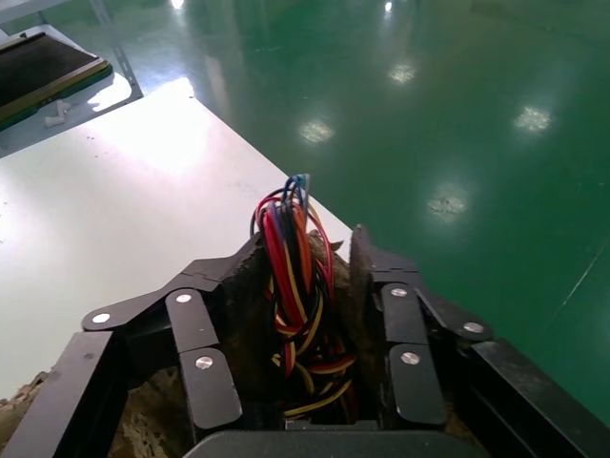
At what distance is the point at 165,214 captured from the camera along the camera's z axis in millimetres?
611

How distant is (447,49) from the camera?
2134mm

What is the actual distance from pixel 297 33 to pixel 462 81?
1.024 metres

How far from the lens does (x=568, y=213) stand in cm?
140.2

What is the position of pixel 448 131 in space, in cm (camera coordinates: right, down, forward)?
(58.1, -39.7, 173.2)

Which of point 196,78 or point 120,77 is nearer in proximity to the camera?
point 120,77

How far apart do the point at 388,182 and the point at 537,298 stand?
2.061ft

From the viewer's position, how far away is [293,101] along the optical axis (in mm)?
2000

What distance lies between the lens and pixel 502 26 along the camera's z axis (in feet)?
7.252

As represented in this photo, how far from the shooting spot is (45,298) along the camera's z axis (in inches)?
20.61

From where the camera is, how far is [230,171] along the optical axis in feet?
2.188

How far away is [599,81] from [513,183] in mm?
747

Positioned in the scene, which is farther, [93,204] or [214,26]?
[214,26]

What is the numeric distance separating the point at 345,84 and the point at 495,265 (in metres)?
1.160

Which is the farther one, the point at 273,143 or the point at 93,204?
the point at 273,143

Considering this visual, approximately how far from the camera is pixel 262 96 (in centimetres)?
206.5

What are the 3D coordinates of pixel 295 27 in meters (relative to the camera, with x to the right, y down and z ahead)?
(-0.059, -1.210, 2.502)

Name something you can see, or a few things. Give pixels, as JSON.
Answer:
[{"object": "power supply", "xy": [294, 285]}]
